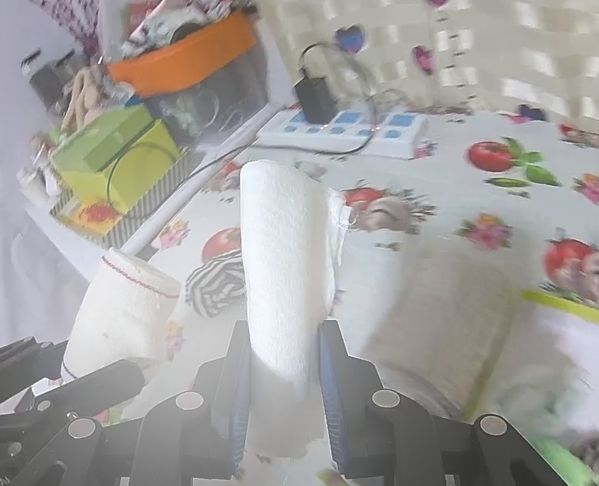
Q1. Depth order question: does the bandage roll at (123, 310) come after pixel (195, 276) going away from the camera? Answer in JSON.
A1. {"value": false}

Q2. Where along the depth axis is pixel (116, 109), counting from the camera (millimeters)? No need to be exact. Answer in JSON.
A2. {"value_mm": 597}

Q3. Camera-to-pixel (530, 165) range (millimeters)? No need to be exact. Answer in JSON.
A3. {"value_mm": 361}

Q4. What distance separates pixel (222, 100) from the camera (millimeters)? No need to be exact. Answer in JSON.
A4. {"value_mm": 613}

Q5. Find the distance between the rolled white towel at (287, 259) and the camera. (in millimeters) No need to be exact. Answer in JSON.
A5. {"value_mm": 110}

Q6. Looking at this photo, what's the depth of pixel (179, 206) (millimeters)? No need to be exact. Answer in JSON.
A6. {"value_mm": 543}

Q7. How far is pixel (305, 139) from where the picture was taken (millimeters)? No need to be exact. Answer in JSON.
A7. {"value_mm": 506}

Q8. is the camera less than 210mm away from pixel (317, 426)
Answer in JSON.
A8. {"value": true}

